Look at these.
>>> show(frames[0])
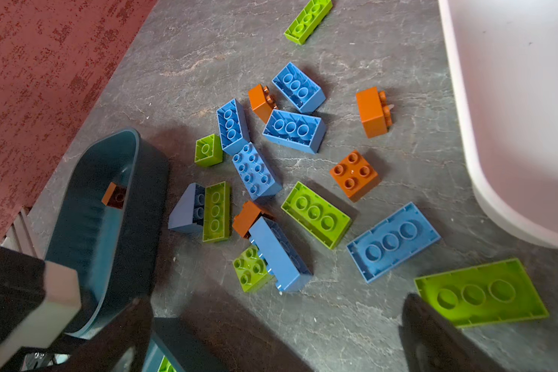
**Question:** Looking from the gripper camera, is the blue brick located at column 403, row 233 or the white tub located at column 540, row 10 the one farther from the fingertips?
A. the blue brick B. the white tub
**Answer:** B

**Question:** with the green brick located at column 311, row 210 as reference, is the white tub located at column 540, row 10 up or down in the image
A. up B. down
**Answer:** A

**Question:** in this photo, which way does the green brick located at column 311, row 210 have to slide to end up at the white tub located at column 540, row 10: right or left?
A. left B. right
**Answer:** B

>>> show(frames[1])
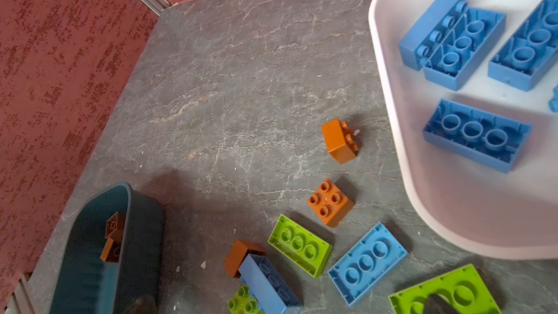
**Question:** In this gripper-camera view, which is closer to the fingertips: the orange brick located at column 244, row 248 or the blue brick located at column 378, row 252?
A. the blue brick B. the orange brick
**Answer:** A

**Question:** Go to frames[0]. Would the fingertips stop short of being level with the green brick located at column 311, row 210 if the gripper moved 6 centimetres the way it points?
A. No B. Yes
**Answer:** B

